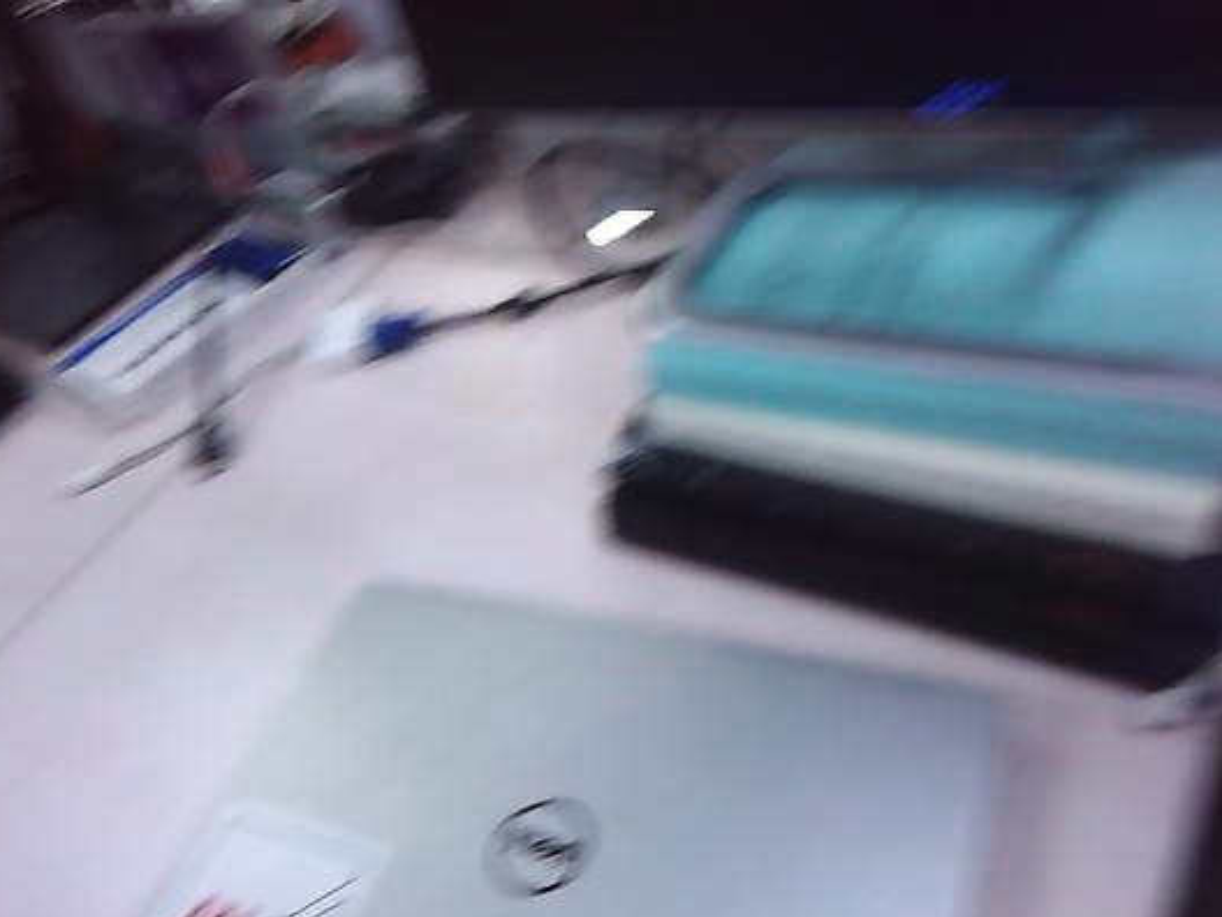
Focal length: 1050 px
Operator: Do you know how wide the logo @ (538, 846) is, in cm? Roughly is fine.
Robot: Best guess: 5 centimeters.
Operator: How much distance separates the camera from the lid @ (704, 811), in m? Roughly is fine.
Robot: Depth: 0.42 meters.
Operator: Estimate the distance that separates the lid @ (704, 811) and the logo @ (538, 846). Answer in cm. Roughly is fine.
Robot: Just about 7 centimeters.
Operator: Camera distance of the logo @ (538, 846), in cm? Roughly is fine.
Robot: About 43 centimeters.
